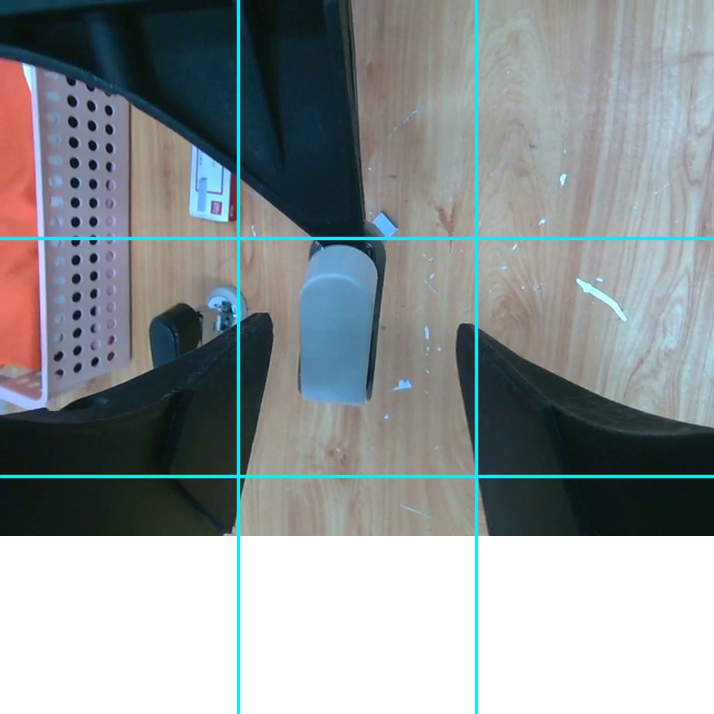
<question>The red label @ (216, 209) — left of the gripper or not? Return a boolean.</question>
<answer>True</answer>
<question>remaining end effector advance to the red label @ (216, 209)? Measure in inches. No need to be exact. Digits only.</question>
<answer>7</answer>
